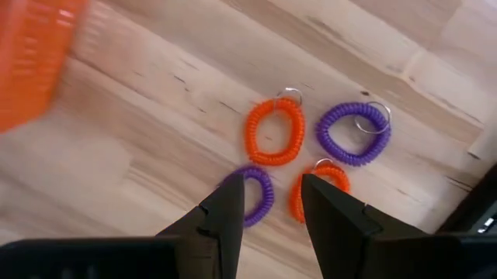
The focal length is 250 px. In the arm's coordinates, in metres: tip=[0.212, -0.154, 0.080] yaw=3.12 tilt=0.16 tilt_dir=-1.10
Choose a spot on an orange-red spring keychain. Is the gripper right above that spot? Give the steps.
Orange-red spring keychain: at (283, 104)
Going straight down, the gripper lands at: (274, 138)
Error right in the image ≈ 0.006 m
Error up in the image ≈ 0.027 m
Image right, in the arm's axes = (cos(yaw), sin(yaw)) = (cos(3.12), sin(3.12)) = (-1.000, 0.022)
Image up, in the arm's axes = (-sin(yaw), cos(yaw)) = (-0.022, -1.000)
Move = error right * image right + error up * image up = 0.006 * (-1.000, 0.022) + 0.027 * (-0.022, -1.000) = (-0.007, -0.027) m
Goal = tip + move = (0.212, -0.154) + (-0.007, -0.027) = (0.205, -0.181) m
Length of the move = sqrt((-0.007)^2 + (-0.027)^2) = 0.028 m
Lined up (within 0.02 m)? 0.028 >= 0.02, so no
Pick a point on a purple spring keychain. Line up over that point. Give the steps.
Purple spring keychain: at (363, 109)
Going straight down, the gripper lands at: (274, 138)
Error right in the image ≈ 0.065 m
Error up in the image ≈ 0.024 m
Image right, in the arm's axes = (cos(yaw), sin(yaw)) = (cos(3.12), sin(3.12)) = (-1.000, 0.022)
Image up, in the arm's axes = (-sin(yaw), cos(yaw)) = (-0.022, -1.000)
Move = error right * image right + error up * image up = 0.065 * (-1.000, 0.022) + 0.024 * (-0.022, -1.000) = (-0.066, -0.023) m
Goal = tip + move = (0.212, -0.154) + (-0.066, -0.023) = (0.146, -0.177) m
Length of the move = sqrt((-0.066)^2 + (-0.023)^2) = 0.070 m
Lined up already (within 0.02 m)? 0.070 >= 0.02, so no
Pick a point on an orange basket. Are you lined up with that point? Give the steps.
Orange basket: at (36, 20)
Going straight down, the gripper lands at: (274, 138)
Error right in the image ≈ -0.139 m
Error up in the image ≈ 0.078 m
Image right, in the arm's axes = (cos(yaw), sin(yaw)) = (cos(3.12), sin(3.12)) = (-1.000, 0.022)
Image up, in the arm's axes = (-sin(yaw), cos(yaw)) = (-0.022, -1.000)
Move = error right * image right + error up * image up = -0.139 * (-1.000, 0.022) + 0.078 * (-0.022, -1.000) = (0.137, -0.081) m
Goal = tip + move = (0.212, -0.154) + (0.137, -0.081) = (0.349, -0.235) m
Length of the move = sqrt(0.137^2 + (-0.081)^2) = 0.159 m
Lined up (within 0.02 m)? 0.159 >= 0.02, so no
